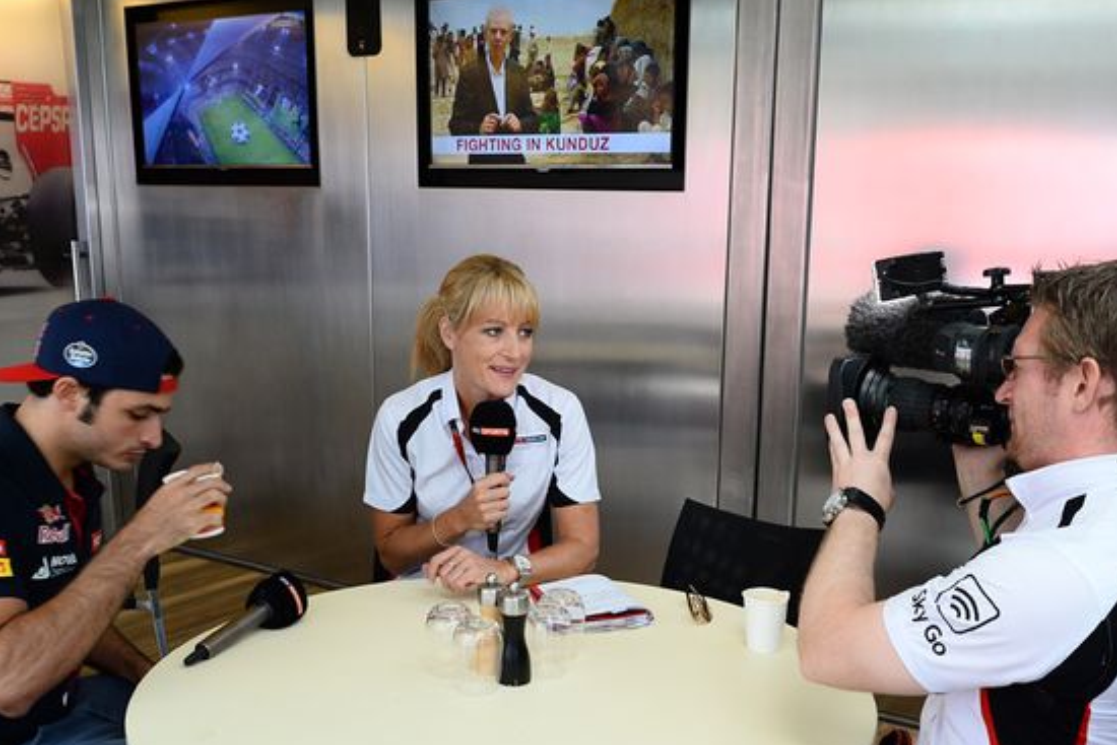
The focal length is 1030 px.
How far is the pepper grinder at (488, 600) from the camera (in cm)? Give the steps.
Endpoints: (492, 571), (486, 620)
Physical span ~ 8.5 cm
Span in pixels = sqrt((492 - 486)**2 + (620 - 571)**2) = 49 px
Depth = focal length * physical span / span in pixels = 1030 * 8.5 / 49 = 178.7 cm
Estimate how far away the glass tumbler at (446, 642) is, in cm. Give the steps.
Endpoints: (452, 599), (439, 674)
Physical span ~ 13.2 cm
Span in pixels = sqrt((452 - 439)**2 + (674 - 599)**2) = 76 px
Depth = focal length * physical span / span in pixels = 1030 * 13.2 / 76 = 178.9 cm
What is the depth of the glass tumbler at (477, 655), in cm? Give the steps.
Endpoints: (476, 616), (476, 693)
Physical span ~ 12.3 cm
Span in pixels = 693 - 616 = 77 px
Depth = focal length * physical span / span in pixels = 1030 * 12.3 / 77 = 164.5 cm
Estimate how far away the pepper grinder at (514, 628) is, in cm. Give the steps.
Endpoints: (514, 582), (514, 686)
Physical span ~ 16.3 cm
Span in pixels = 686 - 582 = 104 px
Depth = focal length * physical span / span in pixels = 1030 * 16.3 / 104 = 161.4 cm
